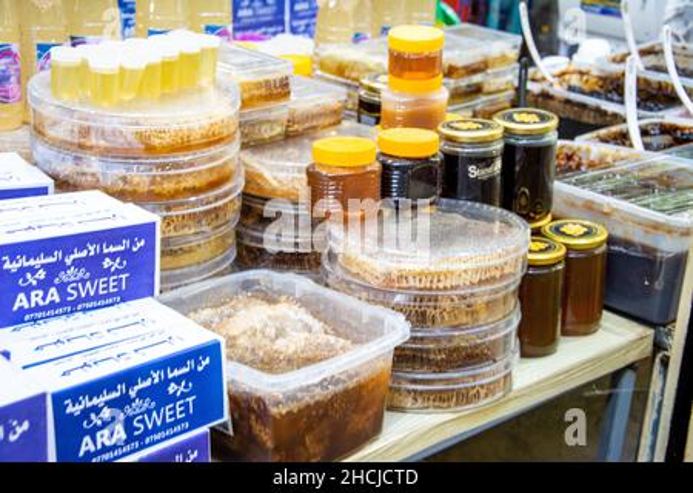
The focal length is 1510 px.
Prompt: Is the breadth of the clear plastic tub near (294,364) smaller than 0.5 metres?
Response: Yes.

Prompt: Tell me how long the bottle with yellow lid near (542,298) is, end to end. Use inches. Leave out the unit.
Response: 5.1

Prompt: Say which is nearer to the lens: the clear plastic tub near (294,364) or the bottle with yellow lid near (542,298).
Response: clear plastic tub

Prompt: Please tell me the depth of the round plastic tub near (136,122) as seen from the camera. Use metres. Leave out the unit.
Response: 1.499

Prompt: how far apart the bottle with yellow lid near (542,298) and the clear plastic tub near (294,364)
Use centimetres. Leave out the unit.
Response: 35.5

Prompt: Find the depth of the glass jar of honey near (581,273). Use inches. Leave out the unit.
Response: 67.0

